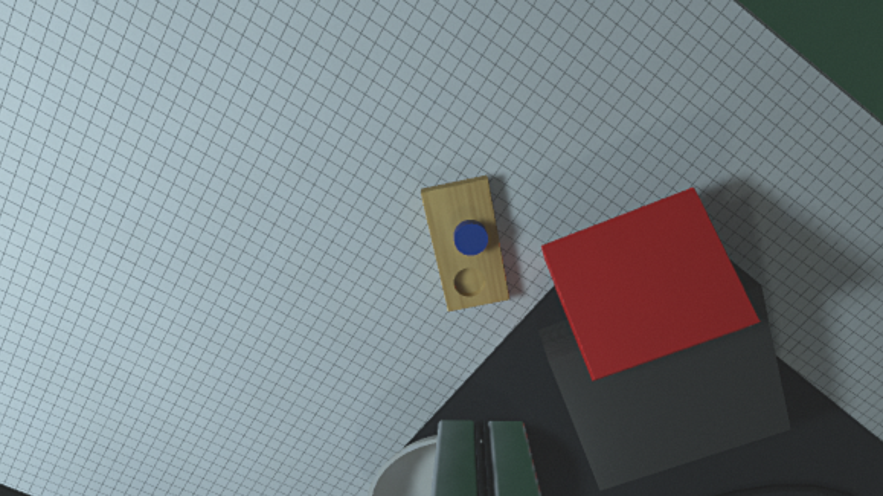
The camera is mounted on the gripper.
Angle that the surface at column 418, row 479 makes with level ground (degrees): 0 deg
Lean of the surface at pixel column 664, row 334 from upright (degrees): 51 deg
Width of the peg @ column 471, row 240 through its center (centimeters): 1.9 cm
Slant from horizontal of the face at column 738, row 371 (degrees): 0 deg
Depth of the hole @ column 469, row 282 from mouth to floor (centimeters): 0.5 cm
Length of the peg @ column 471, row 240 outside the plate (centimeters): 0.7 cm
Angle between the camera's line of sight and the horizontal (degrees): 68 deg
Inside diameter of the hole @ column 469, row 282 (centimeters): 1.9 cm
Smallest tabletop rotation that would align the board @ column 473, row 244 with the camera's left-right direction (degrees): 78 deg
